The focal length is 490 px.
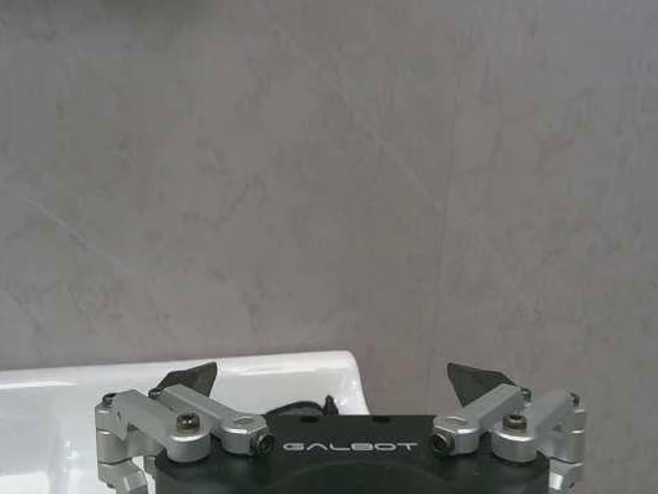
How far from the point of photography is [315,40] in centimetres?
35.1

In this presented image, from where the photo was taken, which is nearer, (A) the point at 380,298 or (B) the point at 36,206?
(B) the point at 36,206

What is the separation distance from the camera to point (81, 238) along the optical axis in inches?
13.36

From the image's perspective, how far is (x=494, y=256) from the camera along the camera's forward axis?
1.432 feet

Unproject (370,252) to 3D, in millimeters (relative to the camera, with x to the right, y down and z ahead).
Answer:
(34, 5, 402)

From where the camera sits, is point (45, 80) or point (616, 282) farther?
point (616, 282)

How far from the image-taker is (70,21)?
307mm

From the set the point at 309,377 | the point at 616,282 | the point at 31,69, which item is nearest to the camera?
the point at 31,69

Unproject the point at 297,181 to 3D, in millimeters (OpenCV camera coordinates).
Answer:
(-25, -50, 372)

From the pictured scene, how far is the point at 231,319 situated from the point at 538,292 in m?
0.285

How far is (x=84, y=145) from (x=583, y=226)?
1.396ft

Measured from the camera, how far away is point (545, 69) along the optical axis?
405 millimetres

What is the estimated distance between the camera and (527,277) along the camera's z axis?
1.481 ft

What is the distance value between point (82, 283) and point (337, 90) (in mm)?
236

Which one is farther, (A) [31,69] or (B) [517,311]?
(B) [517,311]

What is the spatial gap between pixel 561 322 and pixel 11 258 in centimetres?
47.6

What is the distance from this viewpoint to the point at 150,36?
0.322m

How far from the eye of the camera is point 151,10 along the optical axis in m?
0.318

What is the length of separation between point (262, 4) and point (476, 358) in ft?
1.156

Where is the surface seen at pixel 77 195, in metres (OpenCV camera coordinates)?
(-0.176, -0.036, 0.333)

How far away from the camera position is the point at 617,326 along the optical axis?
1.621ft

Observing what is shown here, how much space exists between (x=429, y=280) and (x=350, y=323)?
0.078 metres

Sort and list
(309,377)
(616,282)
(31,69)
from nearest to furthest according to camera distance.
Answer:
(31,69) < (309,377) < (616,282)
